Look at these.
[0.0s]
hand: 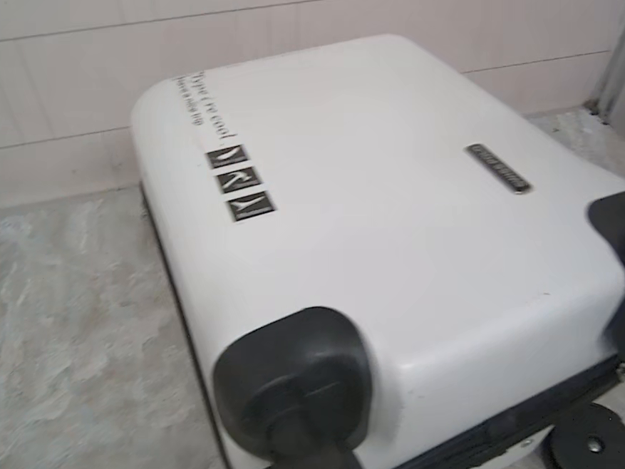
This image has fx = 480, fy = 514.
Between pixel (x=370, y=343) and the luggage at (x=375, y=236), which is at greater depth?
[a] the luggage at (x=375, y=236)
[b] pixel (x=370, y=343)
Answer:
[a]
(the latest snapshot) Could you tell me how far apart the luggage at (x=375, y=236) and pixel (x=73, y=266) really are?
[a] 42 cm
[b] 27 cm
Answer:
[a]
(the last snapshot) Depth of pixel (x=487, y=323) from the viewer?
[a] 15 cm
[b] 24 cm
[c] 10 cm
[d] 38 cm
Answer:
[b]
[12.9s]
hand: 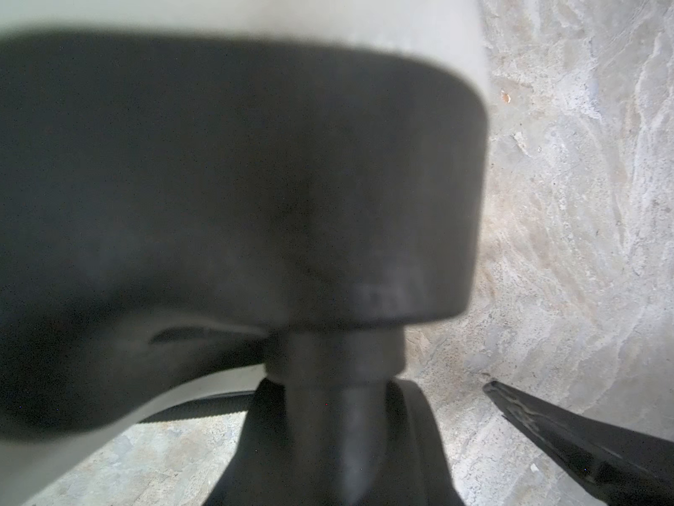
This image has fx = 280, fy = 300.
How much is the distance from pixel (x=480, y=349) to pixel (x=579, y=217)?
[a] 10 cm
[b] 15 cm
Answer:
[b]
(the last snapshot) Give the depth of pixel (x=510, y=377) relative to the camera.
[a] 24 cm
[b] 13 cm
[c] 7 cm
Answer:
[a]
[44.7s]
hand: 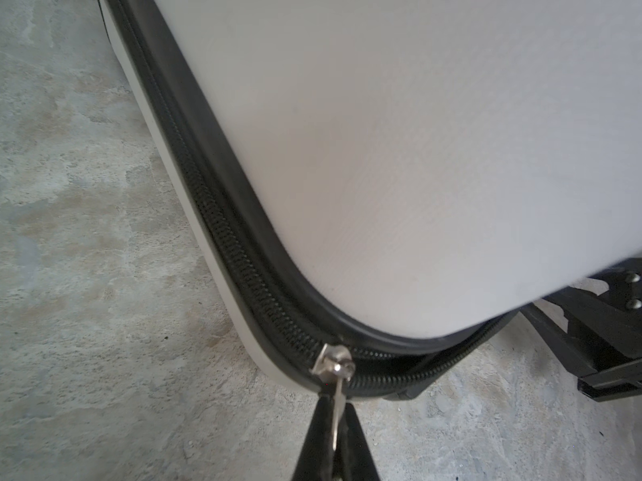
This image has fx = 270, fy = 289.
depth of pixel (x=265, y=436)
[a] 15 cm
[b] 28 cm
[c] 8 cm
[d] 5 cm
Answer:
[a]
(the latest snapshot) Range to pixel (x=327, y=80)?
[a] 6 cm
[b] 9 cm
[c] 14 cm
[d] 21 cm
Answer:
[a]
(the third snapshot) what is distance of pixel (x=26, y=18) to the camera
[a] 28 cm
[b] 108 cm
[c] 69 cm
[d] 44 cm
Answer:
[a]
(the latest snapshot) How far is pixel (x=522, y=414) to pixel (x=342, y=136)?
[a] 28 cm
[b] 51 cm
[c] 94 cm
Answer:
[a]
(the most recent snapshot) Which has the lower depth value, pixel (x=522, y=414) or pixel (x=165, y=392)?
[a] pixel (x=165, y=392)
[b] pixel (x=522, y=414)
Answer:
[a]
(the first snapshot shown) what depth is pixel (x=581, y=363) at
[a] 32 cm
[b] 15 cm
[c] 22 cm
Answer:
[a]
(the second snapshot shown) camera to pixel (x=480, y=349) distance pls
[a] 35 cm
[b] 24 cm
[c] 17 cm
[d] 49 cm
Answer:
[b]
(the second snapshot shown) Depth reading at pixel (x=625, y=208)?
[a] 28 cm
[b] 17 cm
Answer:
[a]
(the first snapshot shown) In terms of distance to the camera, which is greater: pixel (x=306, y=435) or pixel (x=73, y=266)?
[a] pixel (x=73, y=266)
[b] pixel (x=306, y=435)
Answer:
[a]
